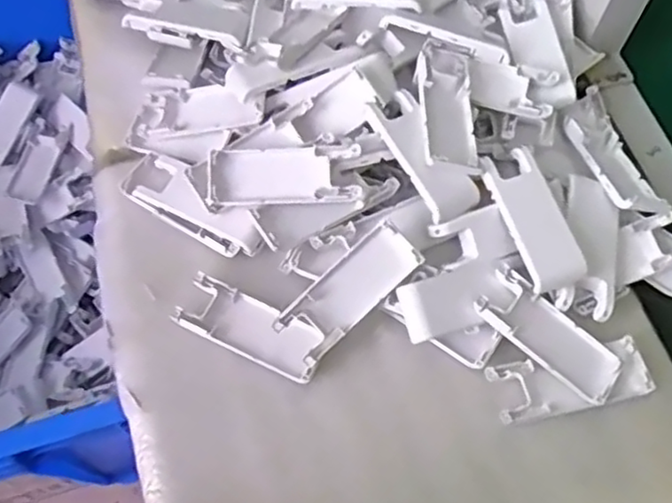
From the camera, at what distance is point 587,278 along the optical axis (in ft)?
1.46

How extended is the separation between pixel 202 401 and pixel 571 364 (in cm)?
24.3

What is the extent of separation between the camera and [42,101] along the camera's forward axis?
735mm

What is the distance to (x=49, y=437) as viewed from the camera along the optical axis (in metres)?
0.46

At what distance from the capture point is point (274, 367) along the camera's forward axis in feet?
1.44

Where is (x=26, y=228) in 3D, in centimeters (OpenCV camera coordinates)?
(-32.8, -2.5, 68.3)

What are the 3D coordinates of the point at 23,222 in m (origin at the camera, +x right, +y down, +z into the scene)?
(-0.329, -0.030, 0.680)

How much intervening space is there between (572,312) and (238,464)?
0.25m

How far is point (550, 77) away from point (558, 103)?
0.070 ft

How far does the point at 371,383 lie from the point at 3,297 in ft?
1.57

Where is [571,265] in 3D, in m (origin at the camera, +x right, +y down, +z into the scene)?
(0.156, 0.009, 0.427)

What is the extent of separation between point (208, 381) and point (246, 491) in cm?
7.6

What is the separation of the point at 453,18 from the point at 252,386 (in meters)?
0.33

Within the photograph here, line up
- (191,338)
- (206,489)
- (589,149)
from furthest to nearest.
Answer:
(589,149) → (191,338) → (206,489)

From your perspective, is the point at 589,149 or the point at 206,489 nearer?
the point at 206,489

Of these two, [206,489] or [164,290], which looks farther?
[164,290]

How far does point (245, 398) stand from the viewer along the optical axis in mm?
424

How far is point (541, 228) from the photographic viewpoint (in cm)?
43.2

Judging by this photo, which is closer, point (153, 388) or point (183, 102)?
point (153, 388)

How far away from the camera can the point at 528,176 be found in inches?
17.54

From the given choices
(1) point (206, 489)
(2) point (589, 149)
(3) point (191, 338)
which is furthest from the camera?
(2) point (589, 149)

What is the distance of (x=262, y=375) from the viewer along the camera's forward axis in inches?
16.99

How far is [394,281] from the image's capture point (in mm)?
432
